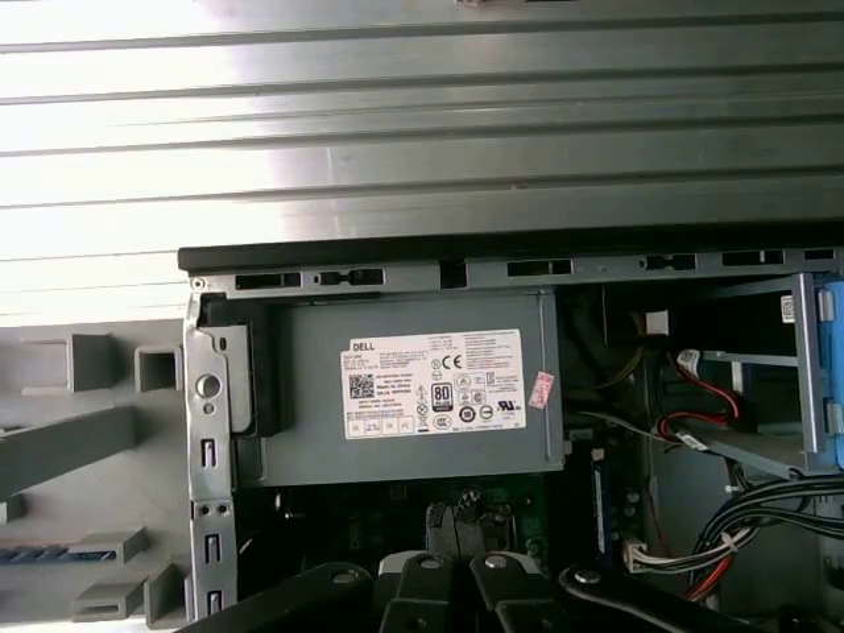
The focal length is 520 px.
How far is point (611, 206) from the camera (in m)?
0.385
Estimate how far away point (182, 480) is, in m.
0.370
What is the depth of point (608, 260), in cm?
21.7
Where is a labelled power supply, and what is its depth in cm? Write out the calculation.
Location: (409, 389)
Edge pixels: (277, 394), (541, 380)
Apparent size = sqrt((541 - 277)^2 + (394 - 380)^2) = 264 px
True size ≈ 11.2 cm
Distance = focal length * true size / apparent size = 520 * 11.2 / 264 = 22.1 cm
